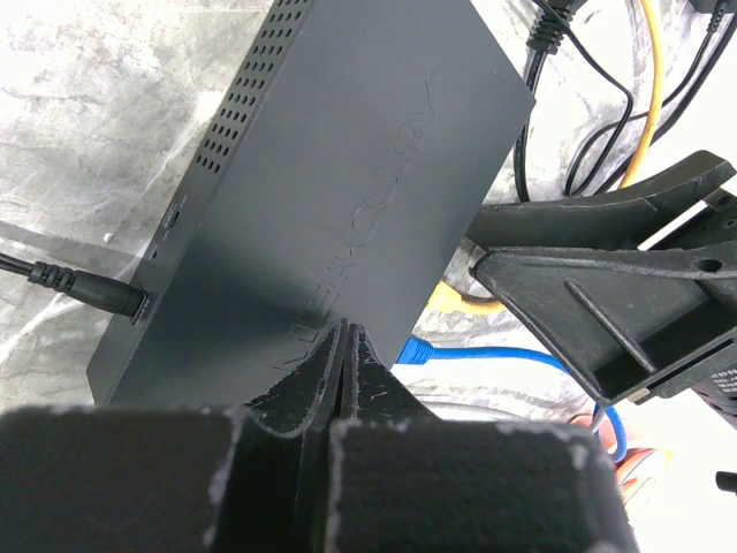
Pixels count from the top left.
Between the power lead at x=81, y=289 and point x=547, y=74, the one closer to the camera is the power lead at x=81, y=289.
Point x=653, y=230 sits 21 cm from the camera.
Measured from the camera, point x=227, y=55 is 13 cm away.
Point x=734, y=369 has a depth from the camera of 19 cm.
The range from the camera to point x=416, y=24 is 13 cm.
Measured from the camera, point x=311, y=164 is 13 cm away.
